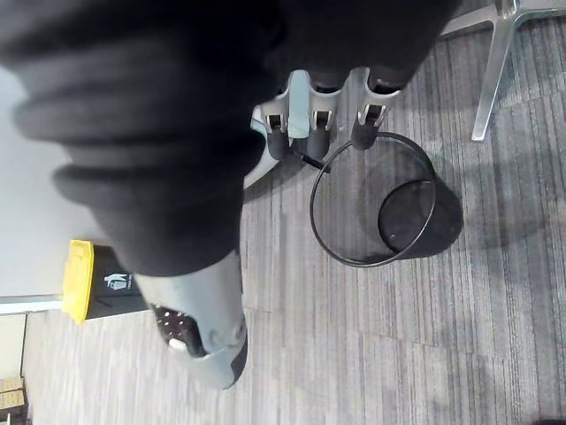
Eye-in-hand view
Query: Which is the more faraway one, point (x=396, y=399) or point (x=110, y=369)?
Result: point (x=110, y=369)
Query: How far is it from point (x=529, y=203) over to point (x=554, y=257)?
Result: approx. 10.5 centimeters
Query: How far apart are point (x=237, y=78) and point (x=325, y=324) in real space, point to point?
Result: approx. 76.7 centimeters
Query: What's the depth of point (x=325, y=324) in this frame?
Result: approx. 73.5 centimeters
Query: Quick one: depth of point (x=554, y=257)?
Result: approx. 45.8 centimeters
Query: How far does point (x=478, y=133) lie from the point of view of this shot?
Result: approx. 57.0 centimeters
